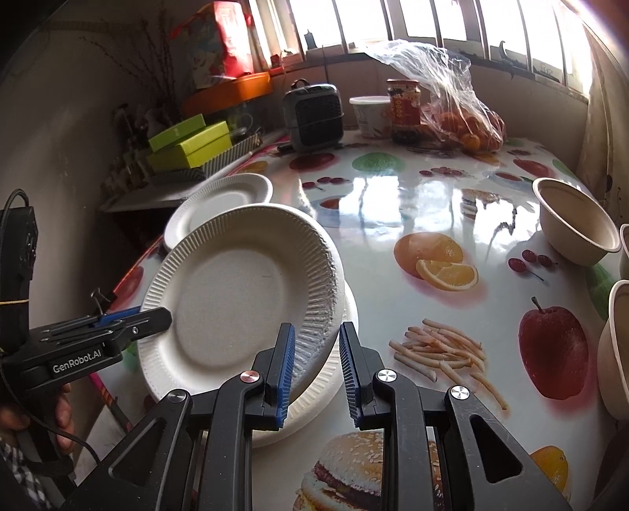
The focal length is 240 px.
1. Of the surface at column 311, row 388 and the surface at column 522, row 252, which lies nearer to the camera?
surface at column 311, row 388
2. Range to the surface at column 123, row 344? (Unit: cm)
10.8
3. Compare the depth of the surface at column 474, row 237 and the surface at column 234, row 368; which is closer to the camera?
surface at column 234, row 368
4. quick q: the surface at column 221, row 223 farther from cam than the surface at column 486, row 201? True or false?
false
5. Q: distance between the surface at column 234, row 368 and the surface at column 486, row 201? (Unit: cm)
31.7
